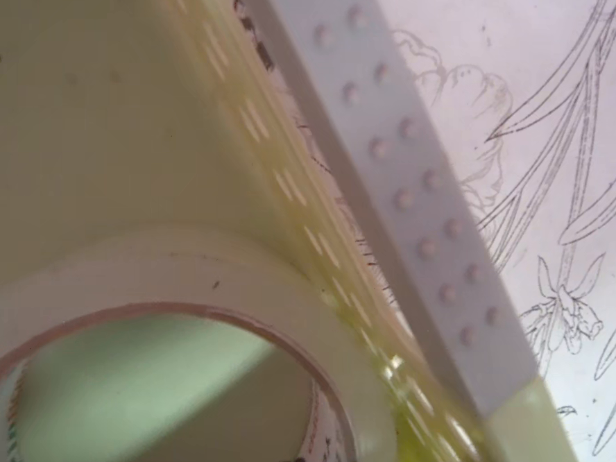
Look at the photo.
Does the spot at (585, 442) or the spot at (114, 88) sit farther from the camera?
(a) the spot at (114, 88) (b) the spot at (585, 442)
(b) the spot at (585, 442)

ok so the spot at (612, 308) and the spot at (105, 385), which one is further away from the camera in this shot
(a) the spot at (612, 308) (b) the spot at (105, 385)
(a) the spot at (612, 308)

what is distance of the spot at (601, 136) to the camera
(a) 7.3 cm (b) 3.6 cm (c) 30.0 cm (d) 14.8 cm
(d) 14.8 cm

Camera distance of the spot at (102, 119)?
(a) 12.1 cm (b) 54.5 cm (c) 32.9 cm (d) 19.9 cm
(a) 12.1 cm

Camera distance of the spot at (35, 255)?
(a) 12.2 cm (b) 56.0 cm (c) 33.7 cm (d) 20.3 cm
(a) 12.2 cm

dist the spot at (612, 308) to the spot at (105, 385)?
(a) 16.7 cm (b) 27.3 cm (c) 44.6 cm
(a) 16.7 cm

